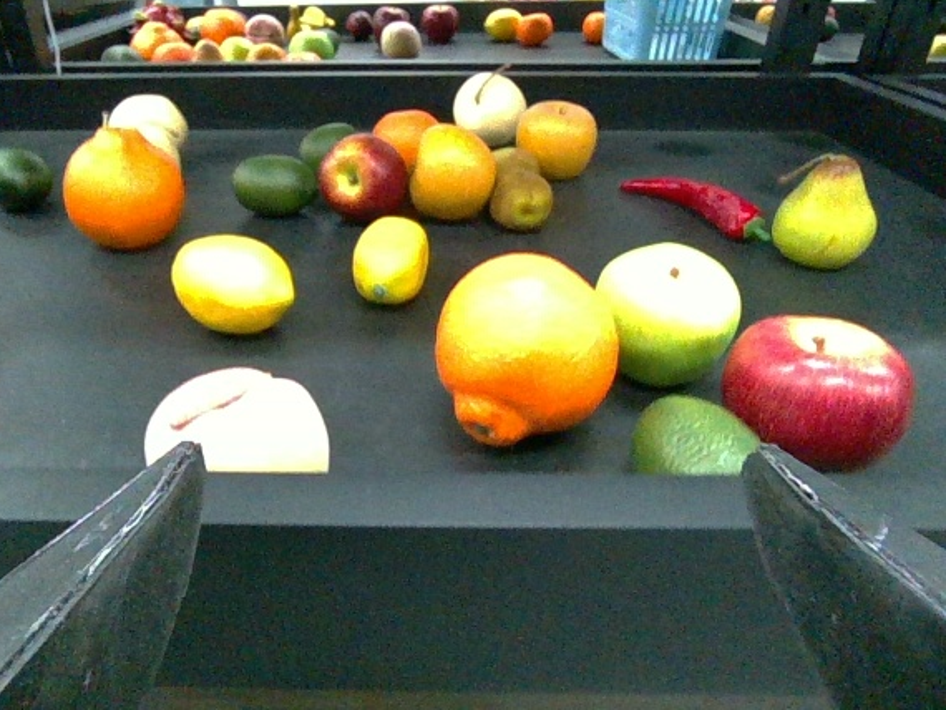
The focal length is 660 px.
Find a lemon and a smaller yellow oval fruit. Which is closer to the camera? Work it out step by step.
Lemon: at (233, 282), depth ≈ 42.4 cm
Smaller yellow oval fruit: at (392, 259), depth ≈ 47.0 cm
Compare the depths: 42.4 < 47.0
Closer to the camera: lemon
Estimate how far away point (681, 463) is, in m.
0.27
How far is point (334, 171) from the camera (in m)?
0.59
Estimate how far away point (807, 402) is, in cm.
29.9
